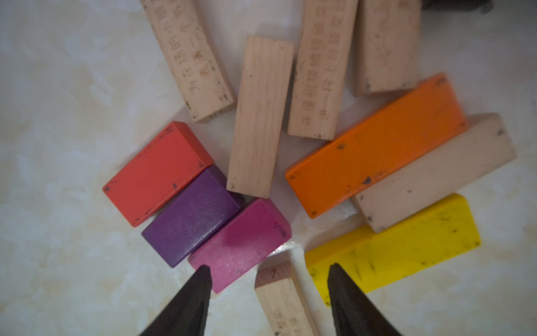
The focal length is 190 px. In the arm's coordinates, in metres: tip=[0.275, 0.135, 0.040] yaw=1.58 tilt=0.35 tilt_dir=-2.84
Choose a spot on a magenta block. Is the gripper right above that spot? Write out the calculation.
Magenta block: pixel (254, 233)
Spot straight below the gripper: (270, 256)
Error right in the image ≈ -0.009 m
Error up in the image ≈ 0.012 m
Image right, in the arm's axes = (cos(yaw), sin(yaw)) = (cos(1.58), sin(1.58)) = (-0.009, 1.000)
Image up, in the arm's axes = (-sin(yaw), cos(yaw)) = (-1.000, -0.009)
Move = error right · image right + error up · image up = -0.009 · (-0.009, 1.000) + 0.012 · (-1.000, -0.009) = (-0.012, -0.009) m
Target = tip + move = (0.275, 0.135) + (-0.012, -0.009) = (0.263, 0.126) m
Length of the move = √((-0.012)² + (-0.009)²) = 0.015 m
Lined up (within 0.02 m)? 0.015 < 0.02, so yes
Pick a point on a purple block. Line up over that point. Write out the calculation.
Purple block: pixel (205, 205)
Spot straight below the gripper: (270, 256)
Error right in the image ≈ -0.038 m
Error up in the image ≈ 0.027 m
Image right, in the arm's axes = (cos(yaw), sin(yaw)) = (cos(1.58), sin(1.58)) = (-0.009, 1.000)
Image up, in the arm's axes = (-sin(yaw), cos(yaw)) = (-1.000, -0.009)
Move = error right · image right + error up · image up = -0.038 · (-0.009, 1.000) + 0.027 · (-1.000, -0.009) = (-0.027, -0.038) m
Target = tip + move = (0.275, 0.135) + (-0.027, -0.038) = (0.248, 0.097) m
Length of the move = √((-0.027)² + (-0.038)²) = 0.047 m
Already lined up (within 0.02 m)? 0.047 ≥ 0.02, so no
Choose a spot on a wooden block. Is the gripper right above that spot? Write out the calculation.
Wooden block: pixel (422, 119)
Spot straight below the gripper: (270, 256)
Error right in the image ≈ 0.075 m
Error up in the image ≈ 0.073 m
Image right, in the arm's axes = (cos(yaw), sin(yaw)) = (cos(1.58), sin(1.58)) = (-0.009, 1.000)
Image up, in the arm's axes = (-sin(yaw), cos(yaw)) = (-1.000, -0.009)
Move = error right · image right + error up · image up = 0.075 · (-0.009, 1.000) + 0.073 · (-1.000, -0.009) = (-0.074, 0.074) m
Target = tip + move = (0.275, 0.135) + (-0.074, 0.074) = (0.201, 0.209) m
Length of the move = √((-0.074)² + 0.074²) = 0.105 m
Lined up (within 0.02 m)? 0.105 ≥ 0.02, so no
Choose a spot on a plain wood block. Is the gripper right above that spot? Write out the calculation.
Plain wood block: pixel (176, 18)
Spot straight below the gripper: (270, 256)
Error right in the image ≈ -0.049 m
Error up in the image ≈ 0.119 m
Image right, in the arm's axes = (cos(yaw), sin(yaw)) = (cos(1.58), sin(1.58)) = (-0.009, 1.000)
Image up, in the arm's axes = (-sin(yaw), cos(yaw)) = (-1.000, -0.009)
Move = error right · image right + error up · image up = -0.049 · (-0.009, 1.000) + 0.119 · (-1.000, -0.009) = (-0.119, -0.050) m
Target = tip + move = (0.275, 0.135) + (-0.119, -0.050) = (0.156, 0.085) m
Length of the move = √((-0.119)² + (-0.050)²) = 0.129 m
Lined up (within 0.02 m)? 0.129 ≥ 0.02, so no
